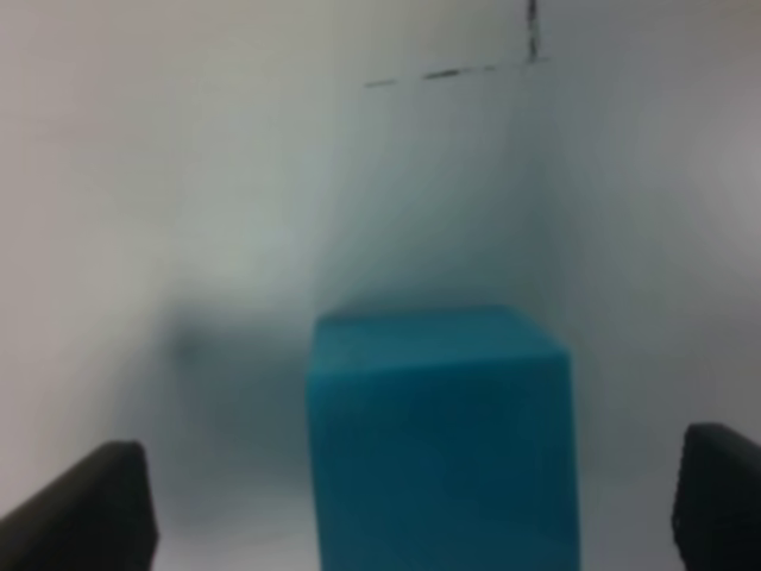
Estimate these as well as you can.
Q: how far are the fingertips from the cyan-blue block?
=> 22 mm
